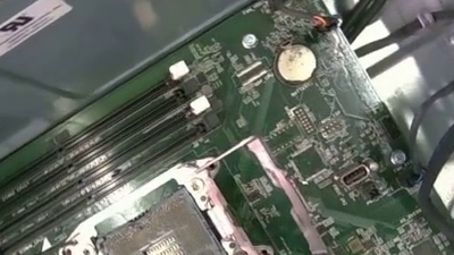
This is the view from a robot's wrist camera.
If the socket seen at (161,253) is your reference, is the round coin battery seen at (292,60) up or down in this image? -> Up.
To get the socket seen at (161,253) over to the round coin battery seen at (292,60), would it have to go right or left in the image? -> Right.
Is the round coin battery seen at (292,60) too wide for gripper fingers that max out at 1 cm? Answer yes or no. -> Yes.
